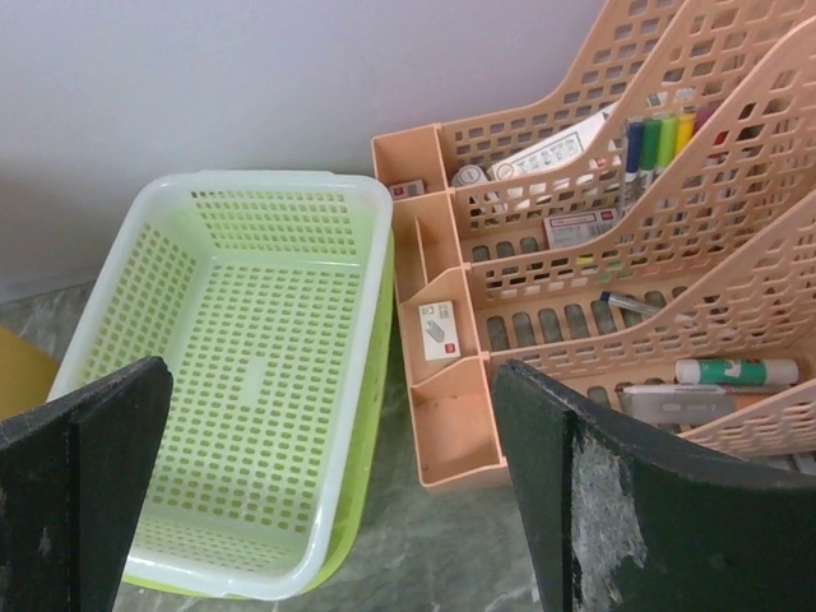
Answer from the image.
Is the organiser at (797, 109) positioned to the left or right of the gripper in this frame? right
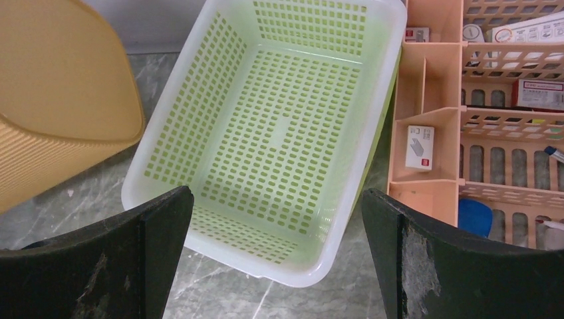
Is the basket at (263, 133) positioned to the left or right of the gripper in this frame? left
